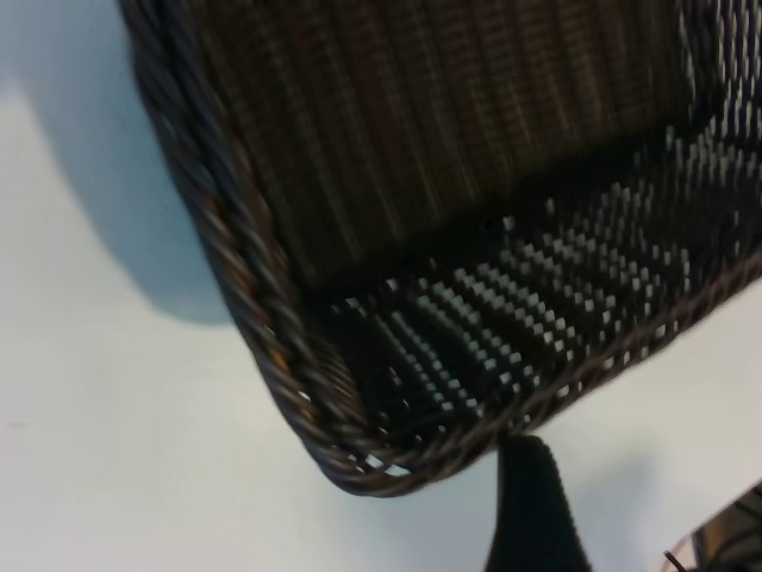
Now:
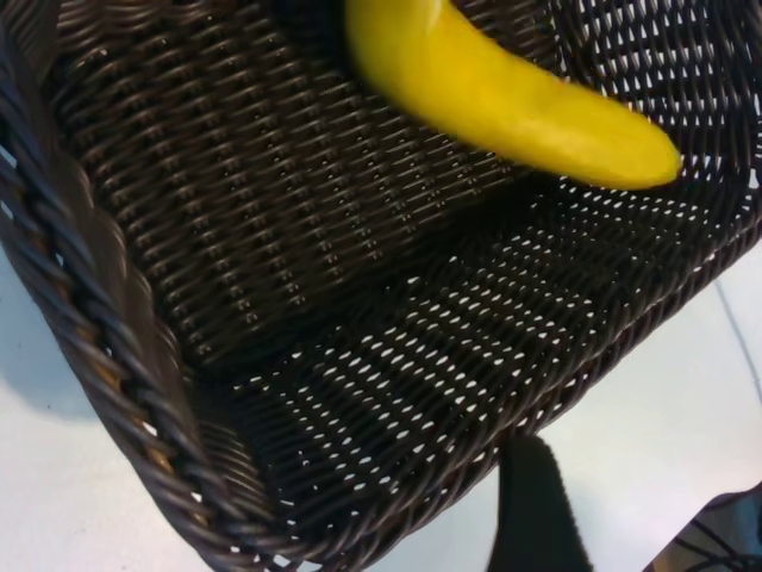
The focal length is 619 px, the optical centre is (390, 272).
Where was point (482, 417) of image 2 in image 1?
[569, 355]
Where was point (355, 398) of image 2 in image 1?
[446, 326]
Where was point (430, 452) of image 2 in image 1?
[517, 382]
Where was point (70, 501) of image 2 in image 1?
[186, 390]
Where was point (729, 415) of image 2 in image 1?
out of view
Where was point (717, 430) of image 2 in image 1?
out of view
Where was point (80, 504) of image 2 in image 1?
[194, 394]
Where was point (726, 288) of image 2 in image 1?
out of view
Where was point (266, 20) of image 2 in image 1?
out of view
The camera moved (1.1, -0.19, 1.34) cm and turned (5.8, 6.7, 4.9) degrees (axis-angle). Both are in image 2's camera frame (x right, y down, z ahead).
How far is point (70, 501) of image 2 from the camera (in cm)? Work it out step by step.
In image 1: (186, 390)
Lens distortion: small
Without the rotation = (186, 390) rotated by (-5.8, -6.7, -4.9) degrees = (110, 485)
Parallax in x = 110 - 70 = 40 px
Pixels from centre = 110 - 390 = -280 px
Depth = (focal length · move right - pixels from centre · move ahead) / parallax = (619 · 1.1 - (-280) · 1.34) / 40 = (680.9 - (-375.2)) / 40 = 1056.1 / 40 = 26.4 cm
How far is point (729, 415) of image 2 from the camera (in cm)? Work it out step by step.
In image 1: out of view, so can't triangulate
Estimated depth ≈ 58.2 cm
